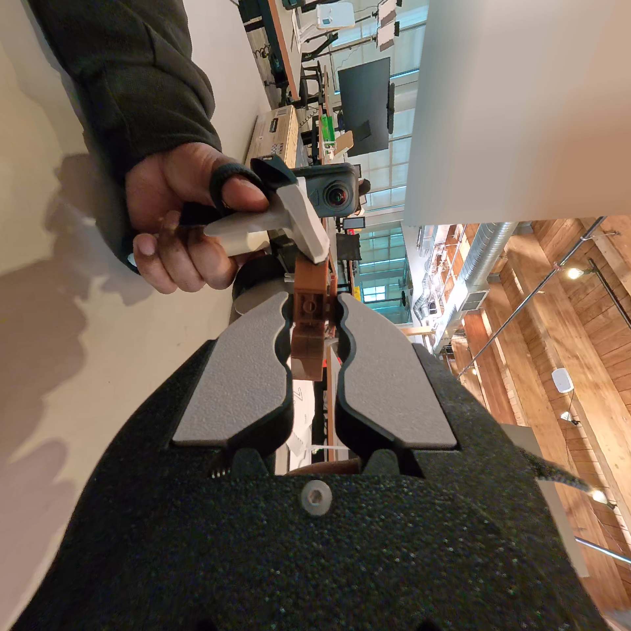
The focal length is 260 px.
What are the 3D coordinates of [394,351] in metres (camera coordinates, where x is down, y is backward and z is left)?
(0.012, -0.090, -0.027)

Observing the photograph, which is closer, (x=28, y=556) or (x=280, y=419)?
(x=280, y=419)

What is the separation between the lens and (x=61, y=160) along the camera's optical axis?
16.8 centimetres

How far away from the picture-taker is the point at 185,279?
0.187m

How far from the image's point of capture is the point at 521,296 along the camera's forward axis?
410.4cm

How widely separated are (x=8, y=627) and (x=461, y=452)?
0.220 meters

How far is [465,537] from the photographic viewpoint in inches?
1.77

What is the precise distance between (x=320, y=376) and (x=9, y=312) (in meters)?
0.163

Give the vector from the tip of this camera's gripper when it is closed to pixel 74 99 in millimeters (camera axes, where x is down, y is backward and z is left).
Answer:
(-137, -36, 163)

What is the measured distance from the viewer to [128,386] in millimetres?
197

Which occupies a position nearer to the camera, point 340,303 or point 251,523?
point 251,523

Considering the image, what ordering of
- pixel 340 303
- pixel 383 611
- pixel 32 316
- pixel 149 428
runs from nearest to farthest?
pixel 383 611
pixel 149 428
pixel 340 303
pixel 32 316

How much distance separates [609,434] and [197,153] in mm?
4057

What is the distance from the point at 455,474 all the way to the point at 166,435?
67 millimetres

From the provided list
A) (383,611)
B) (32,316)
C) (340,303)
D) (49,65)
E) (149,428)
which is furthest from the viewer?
(49,65)

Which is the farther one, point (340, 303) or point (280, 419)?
point (340, 303)

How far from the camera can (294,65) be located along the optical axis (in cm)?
154.1

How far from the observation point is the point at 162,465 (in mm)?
58

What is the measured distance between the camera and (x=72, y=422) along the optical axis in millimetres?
158

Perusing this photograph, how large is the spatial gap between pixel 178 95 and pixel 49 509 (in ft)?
0.883

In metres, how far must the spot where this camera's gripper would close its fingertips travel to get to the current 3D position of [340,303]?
0.029

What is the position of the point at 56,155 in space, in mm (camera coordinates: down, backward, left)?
(-99, -165, 162)

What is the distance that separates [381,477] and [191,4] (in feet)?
1.774

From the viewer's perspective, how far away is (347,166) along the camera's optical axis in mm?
236

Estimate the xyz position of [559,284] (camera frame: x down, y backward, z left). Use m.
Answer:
(-0.396, -3.411, -3.149)

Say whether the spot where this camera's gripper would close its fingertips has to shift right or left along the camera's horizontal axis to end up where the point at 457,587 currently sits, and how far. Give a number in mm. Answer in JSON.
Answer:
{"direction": "right", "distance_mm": 22}

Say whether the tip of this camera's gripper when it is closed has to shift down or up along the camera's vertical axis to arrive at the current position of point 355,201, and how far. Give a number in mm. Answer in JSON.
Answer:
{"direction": "up", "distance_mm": 98}
